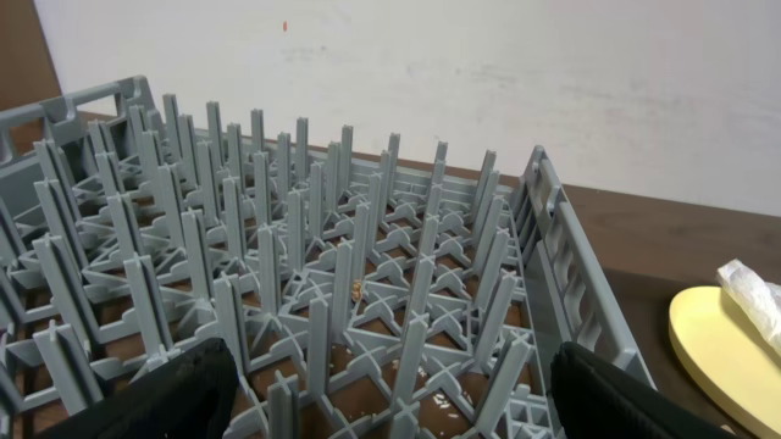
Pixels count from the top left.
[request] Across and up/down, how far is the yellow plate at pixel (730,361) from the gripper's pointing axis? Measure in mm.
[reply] To line the gripper up with the yellow plate at pixel (730,361) in its own frame, it should move 285 millimeters to the right and 181 millimeters down.
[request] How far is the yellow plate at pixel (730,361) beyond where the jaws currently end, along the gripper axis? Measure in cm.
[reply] The yellow plate at pixel (730,361) is 17.5 centimeters ahead.
